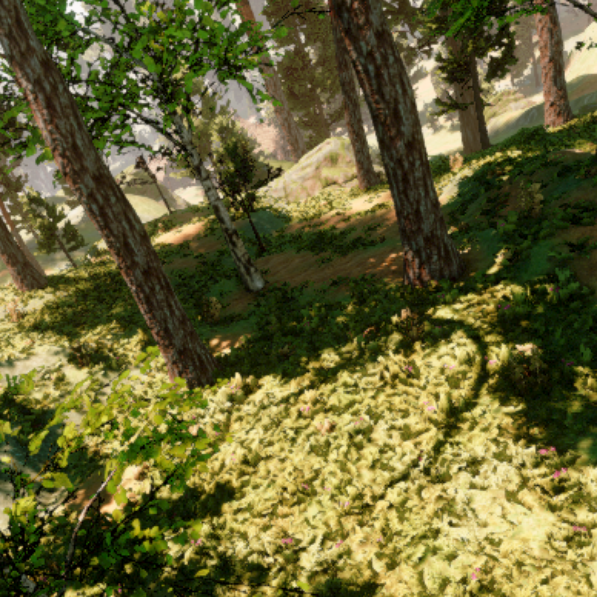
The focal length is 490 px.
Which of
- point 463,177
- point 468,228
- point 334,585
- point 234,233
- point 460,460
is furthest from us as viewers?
point 463,177

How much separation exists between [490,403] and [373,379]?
2.23 meters

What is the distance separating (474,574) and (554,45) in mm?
29075

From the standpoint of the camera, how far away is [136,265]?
10495 mm

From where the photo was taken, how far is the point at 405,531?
6.82 m

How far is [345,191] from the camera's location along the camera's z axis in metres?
28.3

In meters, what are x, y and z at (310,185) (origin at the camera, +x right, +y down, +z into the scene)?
(0.53, -7.98, 37.53)

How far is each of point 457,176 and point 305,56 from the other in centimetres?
3619

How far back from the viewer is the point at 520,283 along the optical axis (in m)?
11.4

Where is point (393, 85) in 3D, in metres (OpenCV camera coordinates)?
(1.77, -4.16, 10.79)

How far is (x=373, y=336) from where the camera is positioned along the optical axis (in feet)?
36.9

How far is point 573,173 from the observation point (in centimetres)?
1456

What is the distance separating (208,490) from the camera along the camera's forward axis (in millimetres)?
8686

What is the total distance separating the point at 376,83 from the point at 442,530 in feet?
27.6

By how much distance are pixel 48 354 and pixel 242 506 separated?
8.80 metres

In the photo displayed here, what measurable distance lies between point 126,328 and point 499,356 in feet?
35.2

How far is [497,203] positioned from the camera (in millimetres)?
15451

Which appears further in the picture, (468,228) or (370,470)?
(468,228)

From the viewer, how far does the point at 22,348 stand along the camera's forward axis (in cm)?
1375

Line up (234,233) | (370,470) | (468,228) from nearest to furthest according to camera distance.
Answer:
1. (370,470)
2. (468,228)
3. (234,233)

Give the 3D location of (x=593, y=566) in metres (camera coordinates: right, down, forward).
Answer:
(3.30, 3.08, 5.83)

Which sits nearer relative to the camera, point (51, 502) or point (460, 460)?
point (460, 460)

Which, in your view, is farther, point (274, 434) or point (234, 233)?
point (234, 233)
